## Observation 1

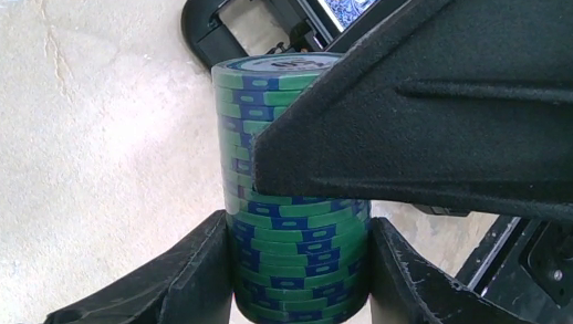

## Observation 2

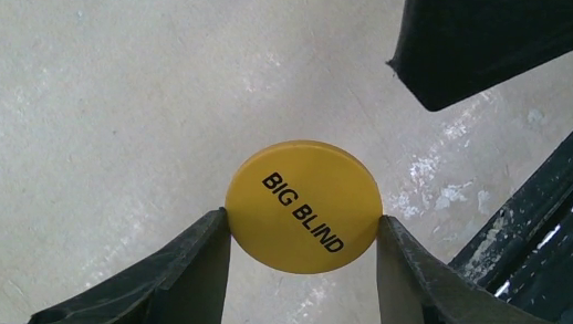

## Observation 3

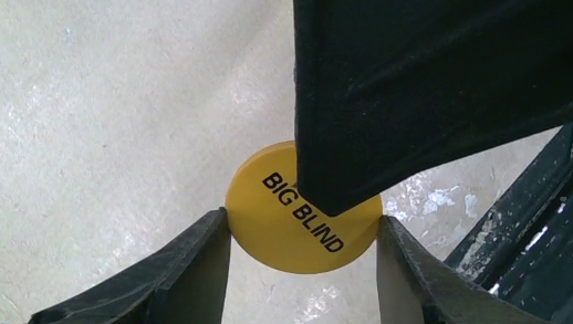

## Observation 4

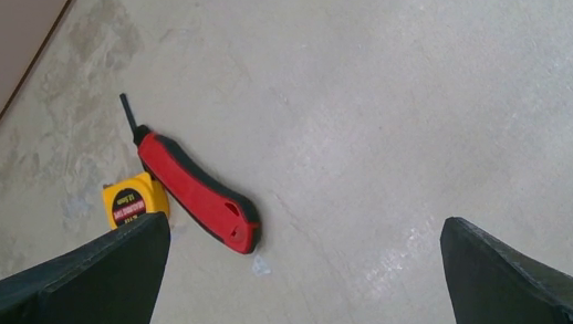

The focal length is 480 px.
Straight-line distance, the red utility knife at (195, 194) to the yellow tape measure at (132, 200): 6.9 cm.
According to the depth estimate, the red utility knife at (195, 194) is 39.9 cm from the camera.
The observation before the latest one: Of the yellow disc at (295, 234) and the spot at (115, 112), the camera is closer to the yellow disc at (295, 234).
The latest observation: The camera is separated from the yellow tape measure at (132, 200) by 43.0 cm.
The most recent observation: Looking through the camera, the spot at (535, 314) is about 8.0 cm away.
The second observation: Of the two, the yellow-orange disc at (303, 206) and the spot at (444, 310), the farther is the yellow-orange disc at (303, 206).
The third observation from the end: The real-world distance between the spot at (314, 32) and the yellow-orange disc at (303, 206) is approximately 14.2 cm.
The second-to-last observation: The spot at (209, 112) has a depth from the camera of 26.5 cm.
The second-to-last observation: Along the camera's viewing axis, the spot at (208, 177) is 26.8 cm out.
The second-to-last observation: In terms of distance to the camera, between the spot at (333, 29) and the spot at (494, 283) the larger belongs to the spot at (494, 283).
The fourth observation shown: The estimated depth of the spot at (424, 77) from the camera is 33.0 cm.
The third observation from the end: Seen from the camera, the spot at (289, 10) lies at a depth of 25.7 cm.
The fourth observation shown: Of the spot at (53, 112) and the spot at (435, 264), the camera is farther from the spot at (53, 112).
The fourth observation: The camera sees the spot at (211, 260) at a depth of 41.7 cm.
